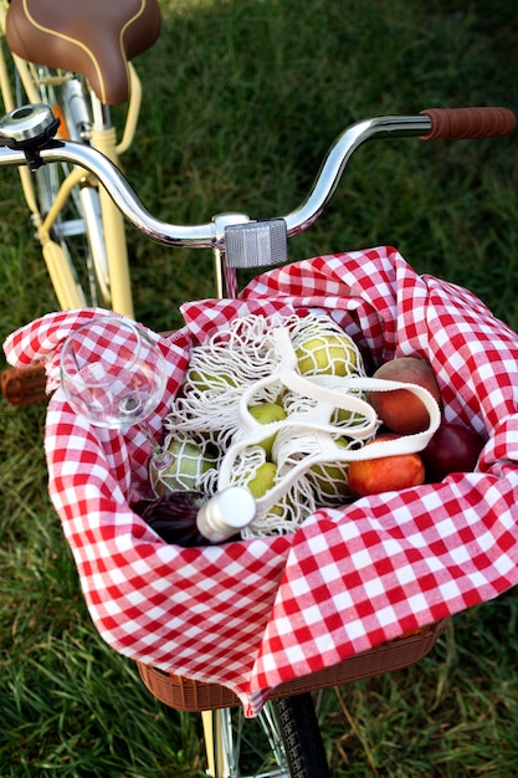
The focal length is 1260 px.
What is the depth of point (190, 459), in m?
1.229
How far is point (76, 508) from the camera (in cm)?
110.1
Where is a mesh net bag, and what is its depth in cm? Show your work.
Pixel: (293, 408)
Endpoints: (152, 467), (420, 388)
Span in pixels = √((420 - 152)² + (467 - 388)²) = 279 px
Physical span ≈ 27.2 cm
Depth = focal length × physical span / span in pixels = 1260 × 27.2 / 279 = 122.8 cm
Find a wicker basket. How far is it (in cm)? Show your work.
Pixel: (303, 684)
Endpoints: (154, 696), (430, 649)
Span in pixels = √((430 - 154)² + (696 - 649)²) = 280 px
Physical span ≈ 27.7 cm
Depth = focal length × physical span / span in pixels = 1260 × 27.7 / 280 = 124.7 cm
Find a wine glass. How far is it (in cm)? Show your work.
Pixel: (114, 375)
Endpoints: (85, 323), (165, 465)
Span in pixels = √((165 - 85)² + (465 - 323)²) = 163 px
Physical span ≈ 15.3 cm
Depth = focal length × physical span / span in pixels = 1260 × 15.3 / 163 = 118.3 cm
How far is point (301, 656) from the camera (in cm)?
109.9
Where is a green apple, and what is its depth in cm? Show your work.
Pixel: (327, 356)
Endpoints: (297, 358), (357, 353)
Span in pixels = √((357 - 297)² + (358 - 353)²) = 60 px
Physical span ≈ 6.0 cm
Depth = focal length × physical span / span in pixels = 1260 × 6.0 / 60 = 126.0 cm
